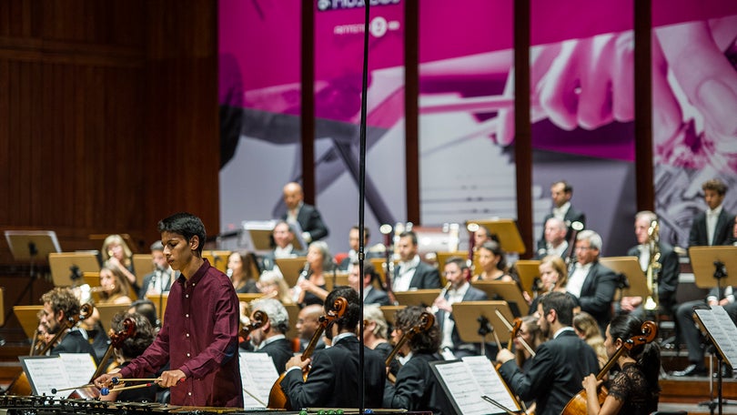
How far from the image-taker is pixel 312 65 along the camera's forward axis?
23.6 m

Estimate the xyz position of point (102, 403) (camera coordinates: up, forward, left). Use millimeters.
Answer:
(-708, 7730, 961)

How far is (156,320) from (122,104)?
10117 mm

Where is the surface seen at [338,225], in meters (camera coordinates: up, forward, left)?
(-0.19, 23.34, 0.32)

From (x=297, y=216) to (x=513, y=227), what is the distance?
2.61 meters

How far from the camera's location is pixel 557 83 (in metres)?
21.5

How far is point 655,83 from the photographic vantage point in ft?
67.4

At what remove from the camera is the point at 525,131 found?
2146 cm

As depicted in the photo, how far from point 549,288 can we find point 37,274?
7.35 meters

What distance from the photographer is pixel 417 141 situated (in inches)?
888

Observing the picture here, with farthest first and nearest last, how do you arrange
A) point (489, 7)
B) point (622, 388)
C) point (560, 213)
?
point (489, 7)
point (560, 213)
point (622, 388)

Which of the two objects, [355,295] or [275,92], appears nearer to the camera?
[355,295]

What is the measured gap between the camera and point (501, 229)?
18.4 m

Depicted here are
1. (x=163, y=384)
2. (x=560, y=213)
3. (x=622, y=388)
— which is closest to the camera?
(x=163, y=384)

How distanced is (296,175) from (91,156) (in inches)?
89.0

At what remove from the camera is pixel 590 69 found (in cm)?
2122

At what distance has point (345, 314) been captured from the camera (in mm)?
10050

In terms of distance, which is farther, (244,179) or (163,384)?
(244,179)

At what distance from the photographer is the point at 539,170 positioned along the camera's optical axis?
21.6 meters

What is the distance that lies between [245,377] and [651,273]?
19.4ft

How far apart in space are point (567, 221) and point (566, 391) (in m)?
7.45

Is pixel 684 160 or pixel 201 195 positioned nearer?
pixel 684 160

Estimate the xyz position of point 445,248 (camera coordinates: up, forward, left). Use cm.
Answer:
(-38, 1963, -70)
